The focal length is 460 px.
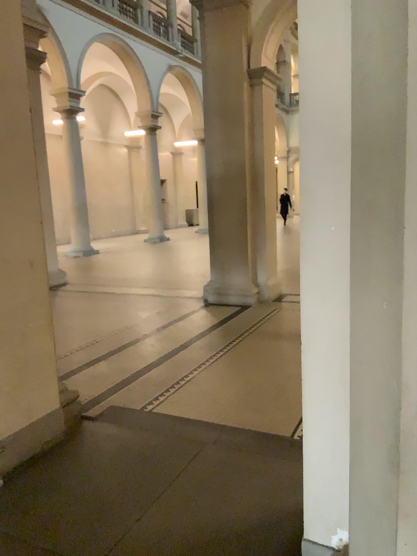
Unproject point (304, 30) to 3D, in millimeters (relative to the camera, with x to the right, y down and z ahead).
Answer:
(316, -790, 1517)

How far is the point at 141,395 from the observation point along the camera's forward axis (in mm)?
3576

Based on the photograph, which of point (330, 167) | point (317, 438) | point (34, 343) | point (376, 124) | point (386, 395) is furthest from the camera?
point (34, 343)

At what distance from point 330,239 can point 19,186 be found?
192 centimetres

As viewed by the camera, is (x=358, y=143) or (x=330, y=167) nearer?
(x=358, y=143)

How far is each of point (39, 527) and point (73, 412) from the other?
1029 millimetres

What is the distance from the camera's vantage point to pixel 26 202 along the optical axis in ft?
8.90

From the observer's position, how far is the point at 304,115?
1.53 metres

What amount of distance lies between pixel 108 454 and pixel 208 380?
3.95 feet

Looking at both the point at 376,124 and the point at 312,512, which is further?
the point at 312,512

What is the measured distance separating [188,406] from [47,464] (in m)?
1.04

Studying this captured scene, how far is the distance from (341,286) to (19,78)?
221cm

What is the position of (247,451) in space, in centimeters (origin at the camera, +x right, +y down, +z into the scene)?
(24, 106, 273)

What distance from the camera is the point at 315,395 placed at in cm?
163

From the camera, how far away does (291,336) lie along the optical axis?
4816mm

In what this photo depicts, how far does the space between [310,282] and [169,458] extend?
1638mm

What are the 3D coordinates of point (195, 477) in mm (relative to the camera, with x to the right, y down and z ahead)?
(-65, 1104, 2486)

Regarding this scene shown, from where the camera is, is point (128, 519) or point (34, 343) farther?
point (34, 343)

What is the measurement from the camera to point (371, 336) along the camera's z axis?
4.53 ft

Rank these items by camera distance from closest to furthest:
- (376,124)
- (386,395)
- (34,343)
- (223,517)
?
(376,124), (386,395), (223,517), (34,343)

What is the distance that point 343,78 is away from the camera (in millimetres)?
1377

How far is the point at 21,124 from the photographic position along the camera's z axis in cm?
266

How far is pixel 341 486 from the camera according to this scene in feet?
5.26
